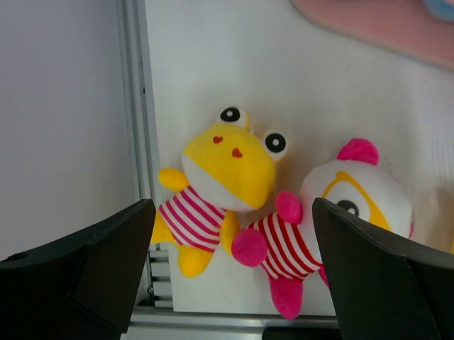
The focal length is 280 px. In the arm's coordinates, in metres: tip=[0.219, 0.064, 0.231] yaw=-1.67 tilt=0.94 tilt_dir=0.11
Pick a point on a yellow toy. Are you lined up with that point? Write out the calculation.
Yellow toy: at (228, 177)
Where the gripper would land, going straight down: (280, 192)
Offset right in the image ~ -0.044 m
Offset up in the image ~ 0.018 m
Image right, in the arm's axes = (cos(yaw), sin(yaw)) = (cos(-1.67), sin(-1.67)) = (-0.099, -0.995)
Image up, in the arm's axes = (-sin(yaw), cos(yaw)) = (0.995, -0.099)
Move = offset right * image right + offset up * image up = -0.044 * (-0.099, -0.995) + 0.018 * (0.995, -0.099) = (0.022, 0.042) m
Target = tip + move = (0.219, 0.064) + (0.022, 0.042) = (0.241, 0.106) m
Distance to move = sqrt(0.022**2 + 0.042**2) = 0.047 m
Lined up (within 0.02 m)? 0.047 >= 0.02, so no
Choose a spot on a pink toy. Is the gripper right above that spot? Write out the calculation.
Pink toy: at (279, 242)
Where the gripper would land, going straight down: (280, 192)
Offset right in the image ~ 0.008 m
Offset up in the image ~ -0.050 m
Image right, in the arm's axes = (cos(yaw), sin(yaw)) = (cos(-1.67), sin(-1.67)) = (-0.099, -0.995)
Image up, in the arm's axes = (-sin(yaw), cos(yaw)) = (0.995, -0.099)
Move = offset right * image right + offset up * image up = 0.008 * (-0.099, -0.995) + (-0.050) * (0.995, -0.099) = (-0.051, -0.003) m
Target = tip + move = (0.219, 0.064) + (-0.051, -0.003) = (0.168, 0.061) m
Distance to move = sqrt((-0.051)**2 + (-0.003)**2) = 0.051 m
Lined up (within 0.02 m)? 0.051 >= 0.02, so no
